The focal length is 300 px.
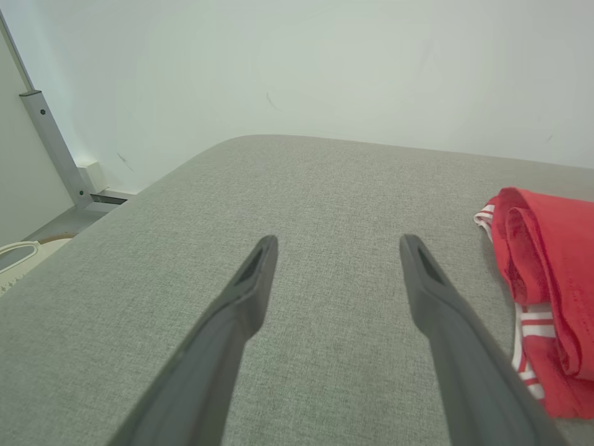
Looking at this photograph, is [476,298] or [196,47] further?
[196,47]

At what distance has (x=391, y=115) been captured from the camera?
62.2cm

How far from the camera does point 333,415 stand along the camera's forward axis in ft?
0.55

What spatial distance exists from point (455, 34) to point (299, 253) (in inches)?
21.06

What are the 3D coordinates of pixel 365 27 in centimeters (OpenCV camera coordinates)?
(13.1, -37.3, 56.4)

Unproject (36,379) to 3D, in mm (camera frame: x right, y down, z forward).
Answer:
(-169, 101, 201)

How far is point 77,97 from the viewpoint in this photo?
867mm

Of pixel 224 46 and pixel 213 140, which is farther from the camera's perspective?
pixel 213 140

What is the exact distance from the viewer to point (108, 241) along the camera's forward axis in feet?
1.03

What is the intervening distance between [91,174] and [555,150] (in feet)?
3.94

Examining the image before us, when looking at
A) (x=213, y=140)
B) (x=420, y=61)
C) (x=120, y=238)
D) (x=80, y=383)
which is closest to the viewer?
(x=80, y=383)

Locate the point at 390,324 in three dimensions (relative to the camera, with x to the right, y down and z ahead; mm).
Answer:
(65, 71, 199)

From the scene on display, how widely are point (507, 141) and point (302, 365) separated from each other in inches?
24.80

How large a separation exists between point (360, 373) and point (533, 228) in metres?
0.16

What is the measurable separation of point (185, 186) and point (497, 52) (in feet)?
1.91

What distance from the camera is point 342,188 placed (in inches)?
13.44

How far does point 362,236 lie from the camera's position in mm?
268

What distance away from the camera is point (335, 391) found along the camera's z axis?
0.17 meters

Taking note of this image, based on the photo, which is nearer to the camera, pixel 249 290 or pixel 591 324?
pixel 249 290

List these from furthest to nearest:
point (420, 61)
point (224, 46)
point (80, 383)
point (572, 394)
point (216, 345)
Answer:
point (224, 46)
point (420, 61)
point (80, 383)
point (572, 394)
point (216, 345)

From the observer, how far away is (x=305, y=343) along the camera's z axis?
199mm

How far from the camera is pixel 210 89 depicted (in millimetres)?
731

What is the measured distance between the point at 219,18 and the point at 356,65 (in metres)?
0.30
